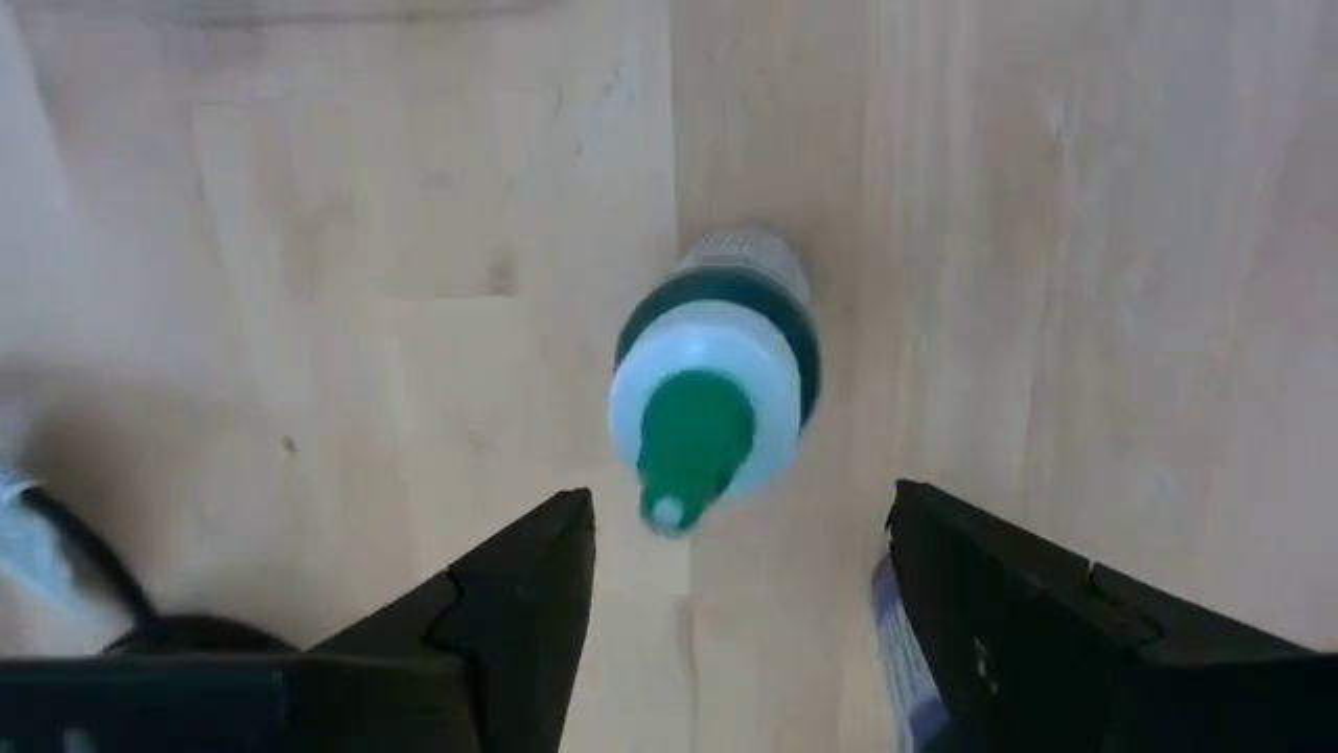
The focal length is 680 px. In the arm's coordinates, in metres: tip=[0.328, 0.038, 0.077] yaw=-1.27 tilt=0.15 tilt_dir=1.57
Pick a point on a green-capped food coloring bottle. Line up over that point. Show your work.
Green-capped food coloring bottle: pixel (711, 408)
Going straight down, the gripper lands at: (756, 356)
Gap right in the image: about -0.004 m
Gap up in the image: about 0.019 m (measured parallel to the ground, though from here the point appears below the landing spot)
Image right, in the arm's axes = (cos(yaw), sin(yaw)) = (cos(-1.27), sin(-1.27)) = (0.296, -0.955)
Image up, in the arm's axes = (-sin(yaw), cos(yaw)) = (0.955, 0.296)
Move = gap right * image right + gap up * image up = -0.004 * (0.296, -0.955) + 0.019 * (0.955, 0.296) = (0.017, 0.009) m
Target = tip + move = (0.328, 0.038) + (0.017, 0.009) = (0.345, 0.047) m
Distance to move = sqrt(0.017^2 + 0.009^2) = 0.019 m
Lined up to begin with (within 0.02 m)? 0.019 < 0.02, so yes
